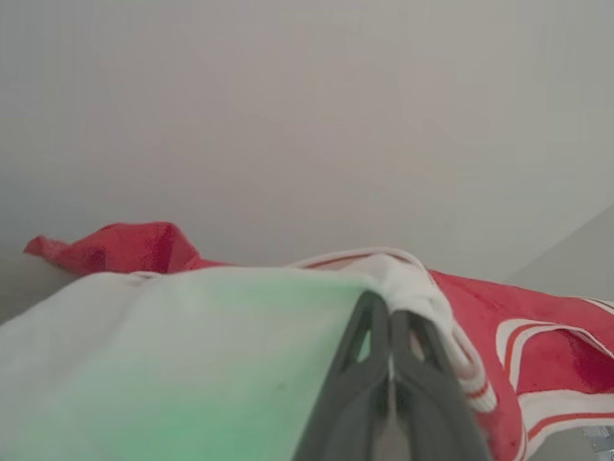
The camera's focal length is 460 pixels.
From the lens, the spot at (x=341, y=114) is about 16.5 in away.
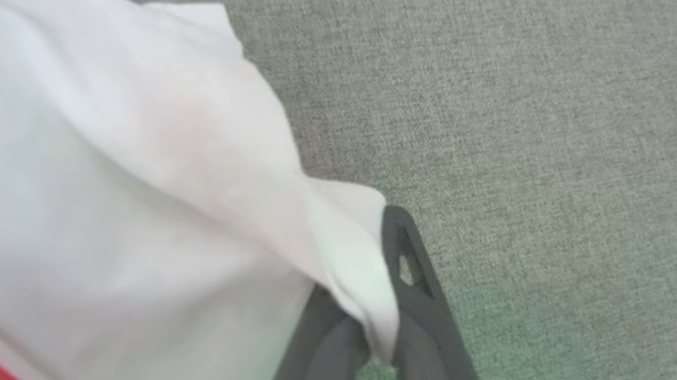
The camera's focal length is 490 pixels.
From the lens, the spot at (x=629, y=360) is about 5.1 in away.
